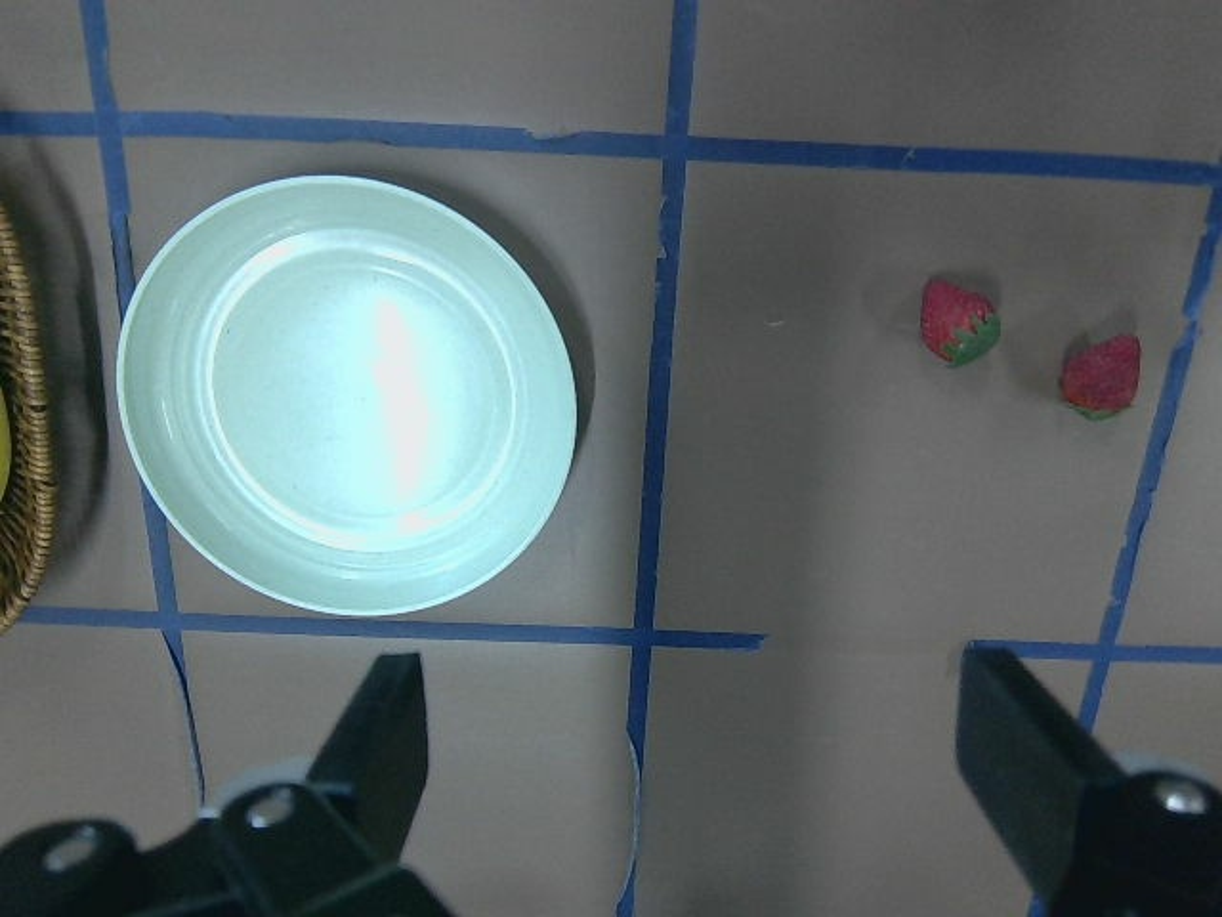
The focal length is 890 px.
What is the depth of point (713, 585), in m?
0.45
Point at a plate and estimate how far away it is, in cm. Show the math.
Pixel: (350, 402)
Opposite edges: (119, 395), (573, 395)
Size in the image = 573 - 119 = 454 px
Physical size ≈ 19.7 cm
Distance = focal length * physical size / size in the image = 890 * 19.7 / 454 = 38.6 cm
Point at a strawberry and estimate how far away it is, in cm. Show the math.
Pixel: (961, 325)
Opposite edges: (921, 313), (996, 341)
Size in the image = sqrt((996 - 921)^2 + (341 - 313)^2) = 80 px
Physical size ≈ 3.3 cm
Distance = focal length * physical size / size in the image = 890 * 3.3 / 80 = 36.7 cm
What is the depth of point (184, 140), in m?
0.38
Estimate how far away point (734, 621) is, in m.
0.45
